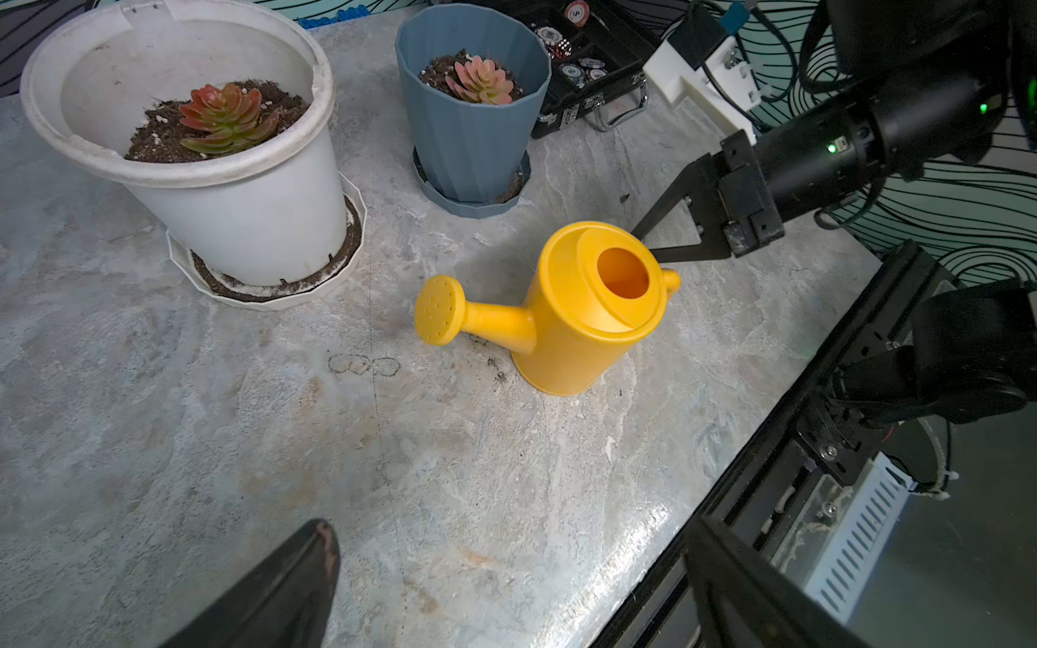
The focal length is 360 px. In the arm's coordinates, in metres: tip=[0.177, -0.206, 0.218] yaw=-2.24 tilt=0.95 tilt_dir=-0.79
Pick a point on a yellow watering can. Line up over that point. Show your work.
Yellow watering can: at (599, 293)
Going straight down, the gripper lands at: (466, 530)
Gap right in the image ≈ 0.074 m
Gap up in the image ≈ 0.132 m
Image right, in the arm's axes = (cos(yaw), sin(yaw)) = (cos(-2.24), sin(-2.24)) = (-0.620, -0.784)
Image up, in the arm's axes = (-sin(yaw), cos(yaw)) = (0.784, -0.620)
Move = gap right × image right + gap up × image up = 0.074 × (-0.620, -0.784) + 0.132 × (0.784, -0.620) = (0.058, -0.140) m
Goal = tip + move = (0.177, -0.206) + (0.058, -0.140) = (0.235, -0.346) m
Length of the move = √(0.058² + (-0.140)²) = 0.152 m
Lined up before the move (within 0.02 m)? 0.152 ≥ 0.02, so no
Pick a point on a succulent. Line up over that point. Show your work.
Succulent: at (221, 113)
Going straight down, the gripper lands at: (466, 530)
Gap right in the image ≈ -0.193 m
Gap up in the image ≈ 0.249 m
Image right, in the arm's axes = (cos(yaw), sin(yaw)) = (cos(-2.24), sin(-2.24)) = (-0.620, -0.784)
Image up, in the arm's axes = (-sin(yaw), cos(yaw)) = (0.784, -0.620)
Move = gap right × image right + gap up × image up = -0.193 × (-0.620, -0.784) + 0.249 × (0.784, -0.620) = (0.315, -0.003) m
Goal = tip + move = (0.177, -0.206) + (0.315, -0.003) = (0.492, -0.209) m
Length of the move = √(0.315² + (-0.003)²) = 0.315 m
Lined up before the move (within 0.02 m)? 0.315 ≥ 0.02, so no
